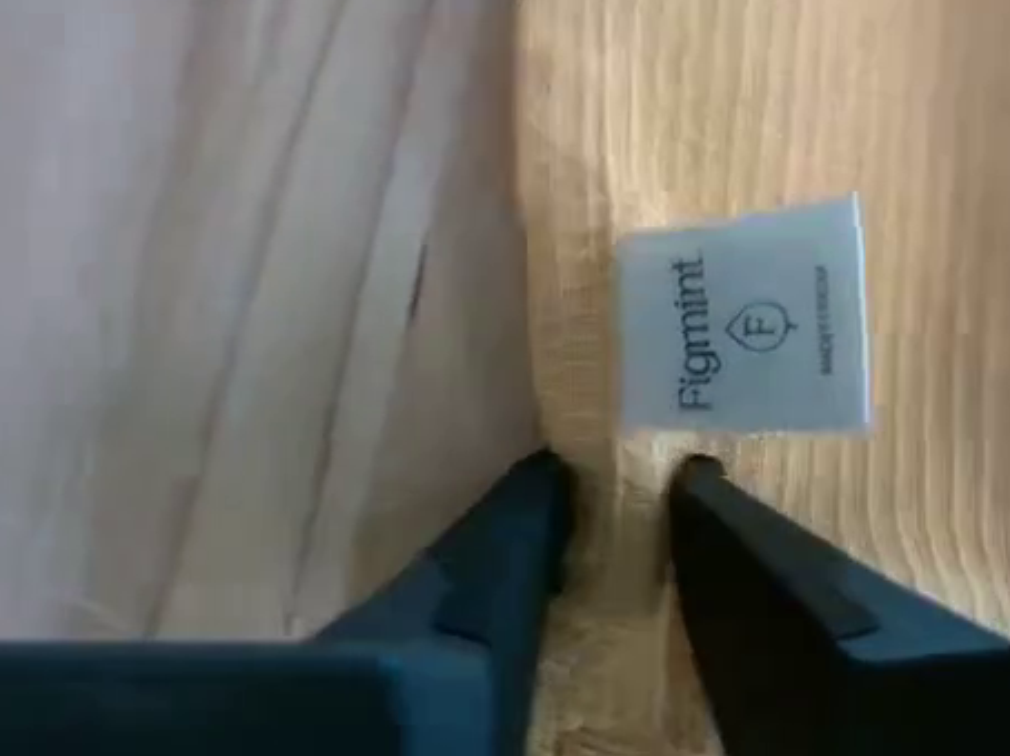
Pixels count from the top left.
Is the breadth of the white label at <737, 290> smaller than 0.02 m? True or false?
false
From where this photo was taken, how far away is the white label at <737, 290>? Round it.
I'd estimate 4 in.
